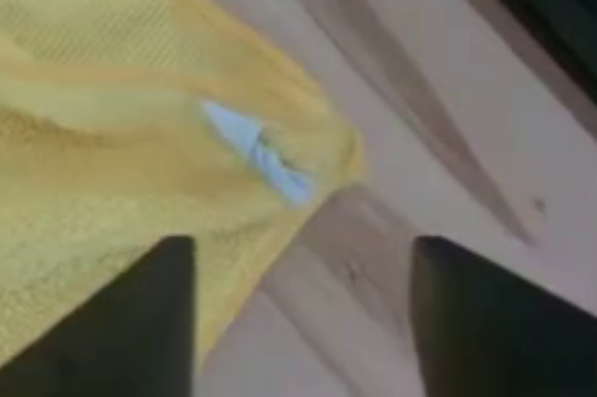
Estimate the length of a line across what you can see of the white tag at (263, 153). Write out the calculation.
Physical size ≈ 3.6 cm
Edge pixels: (217, 104), (309, 202)
Size in pixels = √((309 − 217)² + (202 − 104)²) = 134 px
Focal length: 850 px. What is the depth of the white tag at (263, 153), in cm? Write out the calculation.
Depth = focal length × physical size / size in pixels = 850 × 3.6 / 134 = 22.8 cm
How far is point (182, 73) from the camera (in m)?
0.23
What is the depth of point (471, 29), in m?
0.25
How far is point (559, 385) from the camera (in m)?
0.07
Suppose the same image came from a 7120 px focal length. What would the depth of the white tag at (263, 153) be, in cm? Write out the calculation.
Depth = focal length × physical size / size in pixels = 7120 × 3.6 / 134 = 191.3 cm
